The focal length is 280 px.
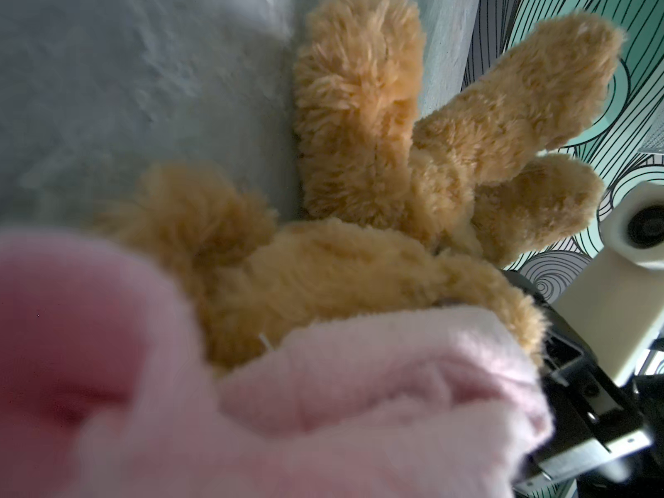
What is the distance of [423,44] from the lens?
104mm

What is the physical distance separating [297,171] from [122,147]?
6.5 centimetres

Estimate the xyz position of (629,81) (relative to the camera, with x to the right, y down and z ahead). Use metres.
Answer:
(0.476, -0.250, 0.418)

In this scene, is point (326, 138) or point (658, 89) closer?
point (326, 138)

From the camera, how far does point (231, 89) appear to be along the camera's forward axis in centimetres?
8.5

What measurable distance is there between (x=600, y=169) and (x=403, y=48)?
0.574 meters

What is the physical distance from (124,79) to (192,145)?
0.018 metres

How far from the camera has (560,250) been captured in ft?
1.659

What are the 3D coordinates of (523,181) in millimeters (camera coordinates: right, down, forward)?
(103, -34, 144)

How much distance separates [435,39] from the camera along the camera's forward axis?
26.7 cm

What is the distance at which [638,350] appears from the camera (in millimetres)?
124

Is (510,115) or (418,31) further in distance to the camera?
(510,115)

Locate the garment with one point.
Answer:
(348, 410)

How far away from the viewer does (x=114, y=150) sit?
0.064 meters

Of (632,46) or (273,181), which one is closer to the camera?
(273,181)

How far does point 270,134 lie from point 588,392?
17.7cm

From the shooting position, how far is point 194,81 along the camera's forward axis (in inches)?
2.94

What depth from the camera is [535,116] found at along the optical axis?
4.88 inches
